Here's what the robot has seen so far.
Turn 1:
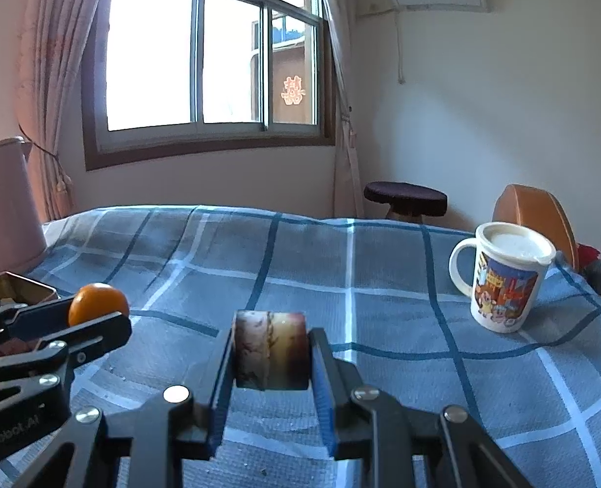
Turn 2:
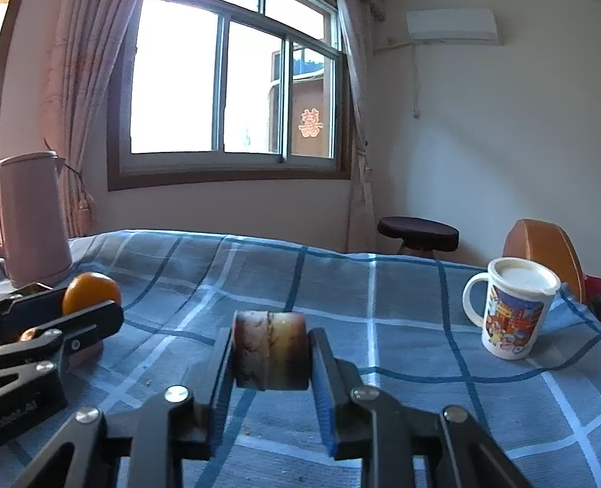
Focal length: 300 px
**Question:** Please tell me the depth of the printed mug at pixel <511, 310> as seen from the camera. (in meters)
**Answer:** 0.26 metres

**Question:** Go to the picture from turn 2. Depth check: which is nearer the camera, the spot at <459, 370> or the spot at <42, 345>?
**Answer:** The spot at <42, 345>

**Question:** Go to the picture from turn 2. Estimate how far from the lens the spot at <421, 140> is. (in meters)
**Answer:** 2.30 metres

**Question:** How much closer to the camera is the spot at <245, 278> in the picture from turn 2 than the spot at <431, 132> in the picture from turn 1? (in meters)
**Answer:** 1.74 metres

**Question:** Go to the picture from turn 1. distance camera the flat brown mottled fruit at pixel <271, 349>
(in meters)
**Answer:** 0.10 metres

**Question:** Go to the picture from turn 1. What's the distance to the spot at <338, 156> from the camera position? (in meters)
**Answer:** 2.41 metres

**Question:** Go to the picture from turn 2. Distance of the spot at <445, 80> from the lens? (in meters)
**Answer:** 2.02 metres

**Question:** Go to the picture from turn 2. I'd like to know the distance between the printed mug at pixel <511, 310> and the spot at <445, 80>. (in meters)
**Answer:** 2.48 metres

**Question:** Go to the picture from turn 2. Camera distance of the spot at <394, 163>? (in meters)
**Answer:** 2.49 metres

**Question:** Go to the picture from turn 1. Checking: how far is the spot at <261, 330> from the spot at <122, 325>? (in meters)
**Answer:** 0.08 metres

